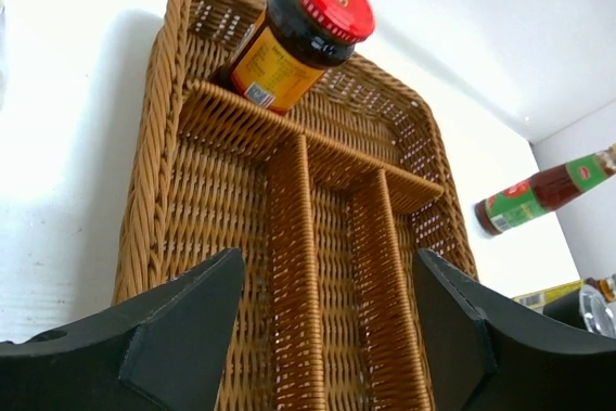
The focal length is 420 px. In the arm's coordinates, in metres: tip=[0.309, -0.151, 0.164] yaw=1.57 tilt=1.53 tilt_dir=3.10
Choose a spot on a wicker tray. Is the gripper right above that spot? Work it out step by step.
Wicker tray: at (329, 192)
Spot straight below the gripper: (164, 357)
Gap right in the picture ≈ 0.107 m
Gap up in the picture ≈ 0.167 m
Picture right, in the arm's axes = (cos(yaw), sin(yaw)) = (cos(1.57), sin(1.57)) = (0.001, 1.000)
Picture up, in the arm's axes = (-sin(yaw), cos(yaw)) = (-1.000, 0.001)
Move = gap right × picture right + gap up × picture up = 0.107 × (0.001, 1.000) + 0.167 × (-1.000, 0.001) = (-0.167, 0.107) m
Target = tip + move = (0.309, -0.151) + (-0.167, 0.107) = (0.142, -0.044) m
Distance to move = √((-0.167)² + 0.107²) = 0.198 m
Lined up (within 0.02 m)? 0.198 ≥ 0.02, so no
